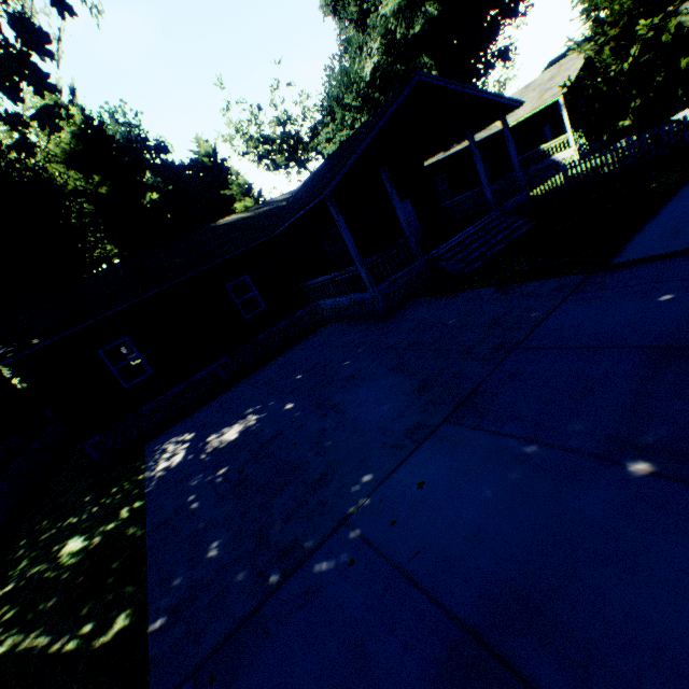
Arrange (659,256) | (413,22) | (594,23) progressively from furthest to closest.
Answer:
(413,22) → (594,23) → (659,256)

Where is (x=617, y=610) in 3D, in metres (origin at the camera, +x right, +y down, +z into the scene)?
(1.95, 1.90, 2.46)

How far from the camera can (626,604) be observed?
8.10 ft

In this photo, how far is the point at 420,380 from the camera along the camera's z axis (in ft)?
22.7

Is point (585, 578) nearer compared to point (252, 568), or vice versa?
point (585, 578)

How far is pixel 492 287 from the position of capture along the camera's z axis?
31.9 ft

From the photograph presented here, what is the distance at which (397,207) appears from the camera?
12109 millimetres

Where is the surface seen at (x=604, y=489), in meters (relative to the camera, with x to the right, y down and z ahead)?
(2.44, 1.36, 3.23)

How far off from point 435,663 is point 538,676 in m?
0.73

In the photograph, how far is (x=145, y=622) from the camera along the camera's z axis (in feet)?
15.0

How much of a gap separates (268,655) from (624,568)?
3266mm

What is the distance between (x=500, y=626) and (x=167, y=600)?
440 cm

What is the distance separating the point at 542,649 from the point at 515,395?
319cm

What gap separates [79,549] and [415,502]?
7.65 m

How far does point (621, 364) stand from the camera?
4574 mm

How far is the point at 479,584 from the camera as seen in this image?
9.88 ft

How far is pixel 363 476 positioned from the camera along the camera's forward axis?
16.8ft

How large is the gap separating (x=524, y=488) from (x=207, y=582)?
14.0 ft

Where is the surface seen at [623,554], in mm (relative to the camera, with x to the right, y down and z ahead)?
(2211, 1666, 2727)

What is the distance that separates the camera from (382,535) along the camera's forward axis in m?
4.00

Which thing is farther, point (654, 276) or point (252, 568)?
point (654, 276)

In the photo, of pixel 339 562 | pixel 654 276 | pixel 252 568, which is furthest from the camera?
pixel 654 276

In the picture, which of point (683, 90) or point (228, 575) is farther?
point (683, 90)
